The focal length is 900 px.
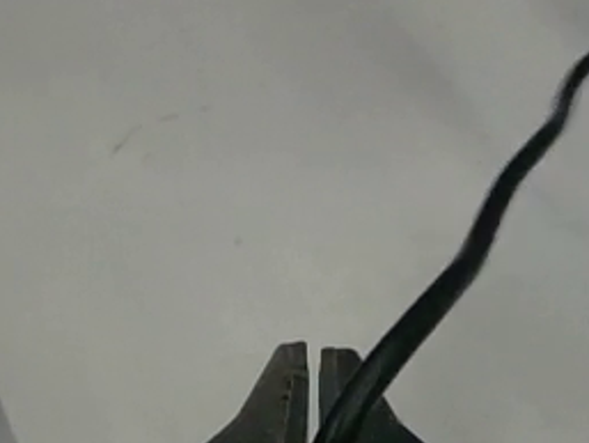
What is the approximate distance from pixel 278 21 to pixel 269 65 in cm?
3.5

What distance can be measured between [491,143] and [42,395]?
28.0 cm

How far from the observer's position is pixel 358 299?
474 millimetres

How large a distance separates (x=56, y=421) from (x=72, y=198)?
12.8 centimetres

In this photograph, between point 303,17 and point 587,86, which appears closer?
point 587,86

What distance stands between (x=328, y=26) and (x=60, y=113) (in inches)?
6.78

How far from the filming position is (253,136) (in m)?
0.53

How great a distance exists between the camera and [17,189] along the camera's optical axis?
1.708 ft

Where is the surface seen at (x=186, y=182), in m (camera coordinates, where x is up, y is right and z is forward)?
(0.022, -0.061, 0.515)

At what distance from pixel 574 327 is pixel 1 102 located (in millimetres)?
358

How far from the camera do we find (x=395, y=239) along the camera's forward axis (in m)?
0.49

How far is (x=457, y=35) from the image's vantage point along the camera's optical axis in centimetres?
55.2

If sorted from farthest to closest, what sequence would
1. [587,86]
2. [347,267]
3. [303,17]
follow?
[303,17]
[587,86]
[347,267]

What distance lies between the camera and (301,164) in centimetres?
51.6

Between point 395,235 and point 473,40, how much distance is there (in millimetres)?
143

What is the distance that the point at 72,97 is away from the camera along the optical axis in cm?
54.8

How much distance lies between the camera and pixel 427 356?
1.500ft

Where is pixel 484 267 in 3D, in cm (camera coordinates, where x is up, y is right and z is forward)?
(-2.4, 10.1, 47.8)

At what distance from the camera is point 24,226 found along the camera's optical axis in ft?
1.67

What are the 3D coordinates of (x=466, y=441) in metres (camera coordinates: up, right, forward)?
(-0.107, 0.083, 0.436)

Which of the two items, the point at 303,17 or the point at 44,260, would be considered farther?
the point at 303,17

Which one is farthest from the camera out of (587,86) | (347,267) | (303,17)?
(303,17)
